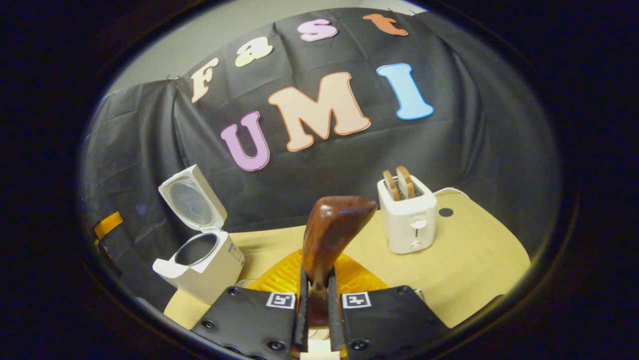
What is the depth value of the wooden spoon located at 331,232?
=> ~7.7 centimeters.
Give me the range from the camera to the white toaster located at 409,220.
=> ~31.3 centimeters.
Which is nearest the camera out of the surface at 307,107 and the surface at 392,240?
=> The surface at 392,240.
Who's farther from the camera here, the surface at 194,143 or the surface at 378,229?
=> The surface at 194,143.
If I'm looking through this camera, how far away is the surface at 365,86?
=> ~54.2 centimeters.
